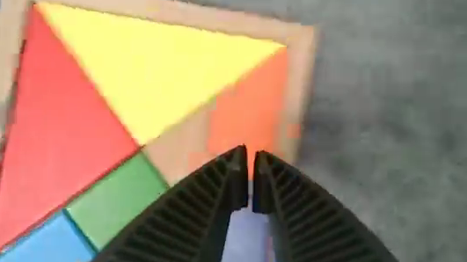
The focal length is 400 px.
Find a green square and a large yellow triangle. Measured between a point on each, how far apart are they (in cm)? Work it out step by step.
Green square: at (119, 197), depth ≈ 15.3 cm
Large yellow triangle: at (157, 66), depth ≈ 15.5 cm
Offset across the image ≈ 5.2 cm
Depth offset = 15.5 - 15.3 = 0.2 cm
Distance = √(offset across the image² + depth offset²) = √(5.2² + 0.2²) = 5.2 cm
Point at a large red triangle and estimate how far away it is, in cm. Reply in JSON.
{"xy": [56, 113], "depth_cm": 15.0}
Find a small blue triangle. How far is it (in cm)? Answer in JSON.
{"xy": [43, 251], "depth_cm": 15.0}
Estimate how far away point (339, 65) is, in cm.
17.2
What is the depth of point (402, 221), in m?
0.172
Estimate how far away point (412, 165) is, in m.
0.174
